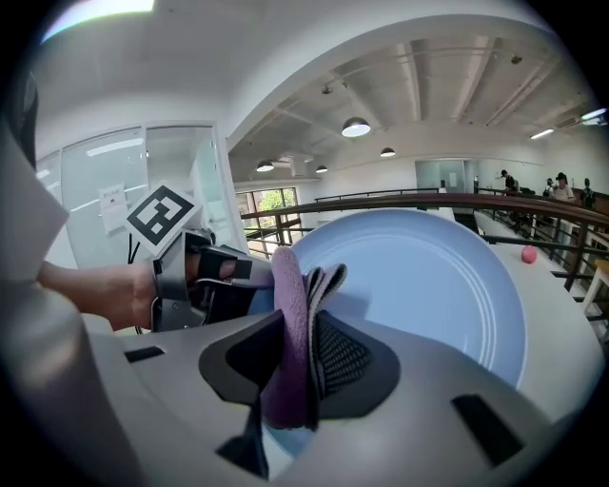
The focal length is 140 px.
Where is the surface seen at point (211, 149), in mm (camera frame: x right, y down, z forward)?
(-1377, -1362, 1708)

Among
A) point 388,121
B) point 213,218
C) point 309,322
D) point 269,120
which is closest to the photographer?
point 309,322

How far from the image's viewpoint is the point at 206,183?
2.019 m

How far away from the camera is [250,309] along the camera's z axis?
0.164 m

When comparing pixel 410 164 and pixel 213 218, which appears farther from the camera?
pixel 410 164

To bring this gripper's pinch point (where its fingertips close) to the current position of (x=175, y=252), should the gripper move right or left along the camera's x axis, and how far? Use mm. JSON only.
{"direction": "left", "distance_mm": 104}

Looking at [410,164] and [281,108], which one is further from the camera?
[410,164]

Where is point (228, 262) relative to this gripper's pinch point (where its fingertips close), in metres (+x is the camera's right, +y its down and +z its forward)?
(-0.067, -0.033, 0.024)

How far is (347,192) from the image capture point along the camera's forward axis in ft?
21.061

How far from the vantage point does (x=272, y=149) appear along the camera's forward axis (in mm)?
5052

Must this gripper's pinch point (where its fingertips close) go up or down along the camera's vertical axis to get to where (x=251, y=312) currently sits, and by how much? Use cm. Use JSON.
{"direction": "down", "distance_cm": 3.6}

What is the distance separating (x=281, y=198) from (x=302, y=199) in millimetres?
1345

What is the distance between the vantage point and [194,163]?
1.955m

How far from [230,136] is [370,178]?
18.826 feet

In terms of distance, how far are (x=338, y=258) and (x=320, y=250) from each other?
27 millimetres

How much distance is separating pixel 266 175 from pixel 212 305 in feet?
20.624

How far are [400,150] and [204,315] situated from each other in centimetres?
702.1

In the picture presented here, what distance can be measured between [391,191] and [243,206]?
6306mm

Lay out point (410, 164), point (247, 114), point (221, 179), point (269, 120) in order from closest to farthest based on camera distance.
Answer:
1. point (247, 114)
2. point (221, 179)
3. point (269, 120)
4. point (410, 164)

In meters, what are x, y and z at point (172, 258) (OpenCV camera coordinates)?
(-0.115, 0.015, 0.099)

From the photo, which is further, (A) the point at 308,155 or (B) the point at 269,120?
(A) the point at 308,155

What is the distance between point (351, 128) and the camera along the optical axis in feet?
6.953

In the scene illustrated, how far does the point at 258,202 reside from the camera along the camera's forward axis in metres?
6.046

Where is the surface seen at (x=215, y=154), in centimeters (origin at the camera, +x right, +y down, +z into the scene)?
(-128.9, -126.1, 170.8)

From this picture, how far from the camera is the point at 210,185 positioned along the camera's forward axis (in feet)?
6.551

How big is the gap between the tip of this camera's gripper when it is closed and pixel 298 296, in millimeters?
15

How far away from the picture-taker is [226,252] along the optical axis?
0.426ft
